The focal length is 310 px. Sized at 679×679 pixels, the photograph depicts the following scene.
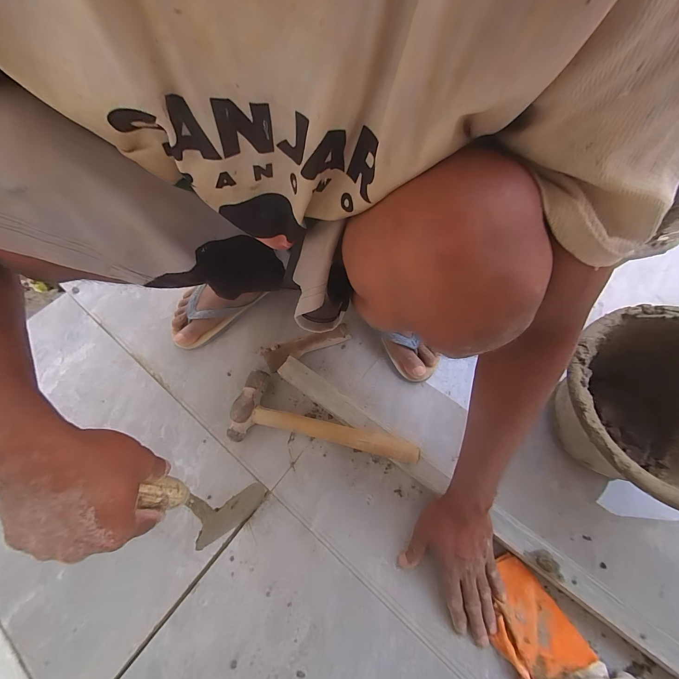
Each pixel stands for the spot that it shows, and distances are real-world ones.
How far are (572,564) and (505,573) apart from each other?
0.09 meters

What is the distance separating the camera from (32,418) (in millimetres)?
204

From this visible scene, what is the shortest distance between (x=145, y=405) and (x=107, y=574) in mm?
243

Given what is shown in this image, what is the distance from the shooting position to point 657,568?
434 millimetres

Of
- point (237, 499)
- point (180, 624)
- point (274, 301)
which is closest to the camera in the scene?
point (237, 499)

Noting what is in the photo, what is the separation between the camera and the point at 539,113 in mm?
154

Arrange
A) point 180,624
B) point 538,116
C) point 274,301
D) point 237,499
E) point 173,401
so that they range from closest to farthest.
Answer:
point 538,116 → point 237,499 → point 180,624 → point 173,401 → point 274,301

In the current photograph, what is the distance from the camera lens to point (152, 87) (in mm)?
166

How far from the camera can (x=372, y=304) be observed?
24.3 centimetres

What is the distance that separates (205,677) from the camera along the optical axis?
1.297ft

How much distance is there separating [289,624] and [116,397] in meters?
0.46

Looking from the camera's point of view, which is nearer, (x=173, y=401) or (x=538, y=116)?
(x=538, y=116)

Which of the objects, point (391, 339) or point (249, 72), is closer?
point (249, 72)

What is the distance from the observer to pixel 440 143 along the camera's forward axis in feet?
0.54

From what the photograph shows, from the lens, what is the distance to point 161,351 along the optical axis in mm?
601

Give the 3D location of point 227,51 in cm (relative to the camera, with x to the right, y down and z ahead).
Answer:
(-5.7, -14.6, 15.9)

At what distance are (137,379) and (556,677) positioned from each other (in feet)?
2.45

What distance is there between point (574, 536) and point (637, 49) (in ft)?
1.85

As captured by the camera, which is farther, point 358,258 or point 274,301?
point 274,301

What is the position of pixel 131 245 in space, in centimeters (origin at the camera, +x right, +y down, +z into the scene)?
(-16.7, -7.6, 25.2)

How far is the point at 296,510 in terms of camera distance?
1.564 feet

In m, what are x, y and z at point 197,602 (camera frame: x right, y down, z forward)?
(-0.194, 0.360, 0.430)

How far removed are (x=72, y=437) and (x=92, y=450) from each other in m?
0.01
